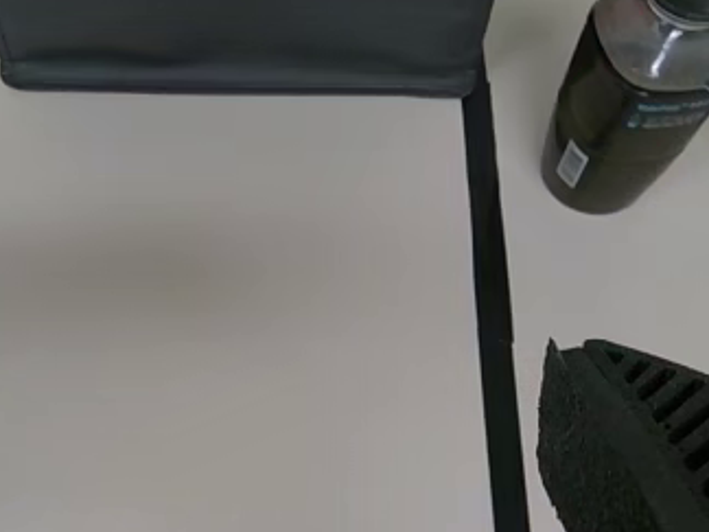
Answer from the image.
Along the viewing direction, how far away is the point at (311, 66)? No need to be exact. About 54 cm.
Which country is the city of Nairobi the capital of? Nairobi is the capital of Kenya.
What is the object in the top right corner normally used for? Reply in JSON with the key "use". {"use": "holding a drink or other liquid"}
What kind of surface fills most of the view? It is a smooth, plain, pale surface with a black strip running across it.
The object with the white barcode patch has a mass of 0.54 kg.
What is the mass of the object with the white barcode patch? Its mass is 0.54 kg.
How far into the scene is the point at (44, 246), counting from the camera? No need to be exact. About 49 cm.
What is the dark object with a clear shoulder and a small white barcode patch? A bottle
What's the distance to the point at (524, 362) from the camera position? No need to be exact. About 47 cm.
Is it the case that the dark bottle near (624, 117) lies farther from the camera than the point at (686, 187)? No.
